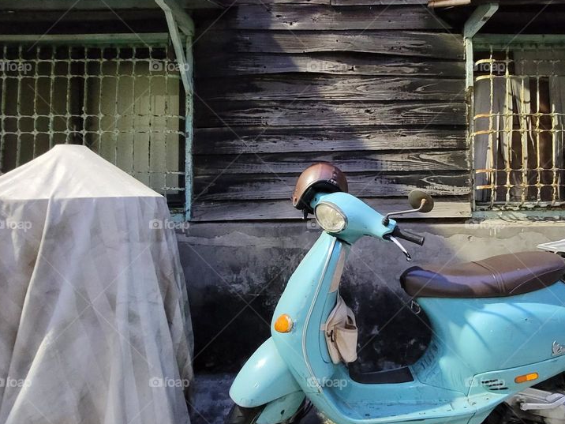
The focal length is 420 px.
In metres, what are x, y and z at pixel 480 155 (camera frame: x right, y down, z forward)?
(1.84, -0.52, 3.77)

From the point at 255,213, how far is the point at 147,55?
1802 millimetres

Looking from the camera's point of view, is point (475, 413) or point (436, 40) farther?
point (436, 40)

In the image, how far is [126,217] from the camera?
2.43 metres

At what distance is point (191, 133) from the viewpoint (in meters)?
3.84

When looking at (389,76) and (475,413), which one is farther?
(389,76)

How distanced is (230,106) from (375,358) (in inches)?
100

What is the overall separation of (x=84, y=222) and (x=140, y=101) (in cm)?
204

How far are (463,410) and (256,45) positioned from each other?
3249mm

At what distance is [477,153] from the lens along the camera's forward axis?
378cm

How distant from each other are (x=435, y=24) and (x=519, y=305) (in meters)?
2.66

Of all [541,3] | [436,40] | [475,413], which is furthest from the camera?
[436,40]

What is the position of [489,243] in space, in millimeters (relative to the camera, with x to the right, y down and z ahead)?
(1801, 275, 3539)

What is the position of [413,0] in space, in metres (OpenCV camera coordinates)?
(1.18, -1.91, 3.72)

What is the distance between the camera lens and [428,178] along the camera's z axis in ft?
12.1

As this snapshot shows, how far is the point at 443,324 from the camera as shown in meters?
2.31

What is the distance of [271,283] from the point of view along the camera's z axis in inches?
145

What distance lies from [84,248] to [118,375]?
696mm

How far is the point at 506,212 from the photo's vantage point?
366cm

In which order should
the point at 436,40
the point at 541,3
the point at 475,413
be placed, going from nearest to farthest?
the point at 475,413 → the point at 541,3 → the point at 436,40

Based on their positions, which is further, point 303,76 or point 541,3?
point 303,76

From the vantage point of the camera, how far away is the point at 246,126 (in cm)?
381

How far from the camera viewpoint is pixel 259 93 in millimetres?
3810
